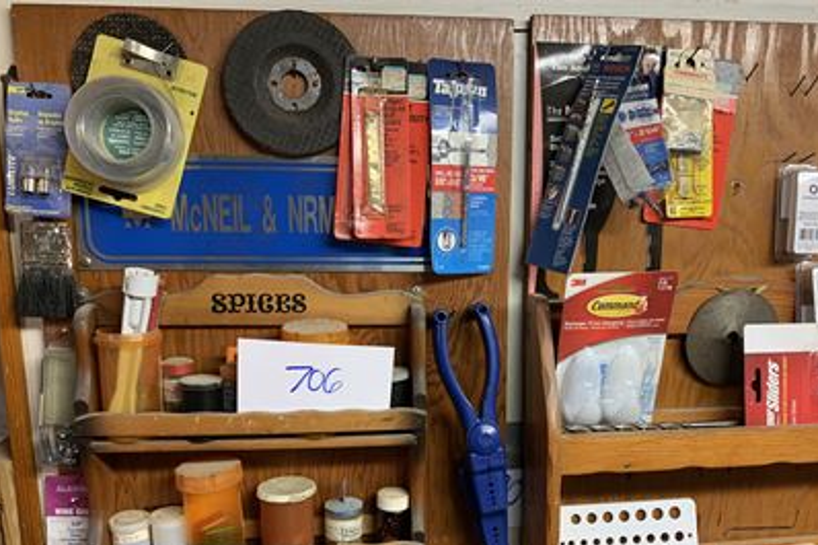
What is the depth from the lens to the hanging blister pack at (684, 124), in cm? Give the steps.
Edge pixels: (687, 48), (687, 221)
Physical size across the view ~ 20.8 cm
Size in pixels = 221 - 48 = 173 px
Focal length ~ 720 px
Depth = focal length * physical size / size in pixels = 720 * 20.8 / 173 = 86.6 cm
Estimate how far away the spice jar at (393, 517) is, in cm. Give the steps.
Edge pixels: (391, 485), (394, 541)
Physical size across the view ~ 6.5 cm
Size in pixels = sqrt((394 - 391)**2 + (541 - 485)**2) = 56 px
Depth = focal length * physical size / size in pixels = 720 * 6.5 / 56 = 83.6 cm
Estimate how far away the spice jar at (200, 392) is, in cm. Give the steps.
Edge pixels: (178, 392), (222, 392)
Physical size across the view ~ 4.9 cm
Size in pixels = 222 - 178 = 44 px
Depth = focal length * physical size / size in pixels = 720 * 4.9 / 44 = 80.2 cm
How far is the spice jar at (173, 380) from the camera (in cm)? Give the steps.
Edge pixels: (177, 355), (177, 409)
Physical size across the view ~ 6.1 cm
Size in pixels = 409 - 355 = 54 px
Depth = focal length * physical size / size in pixels = 720 * 6.1 / 54 = 81.3 cm
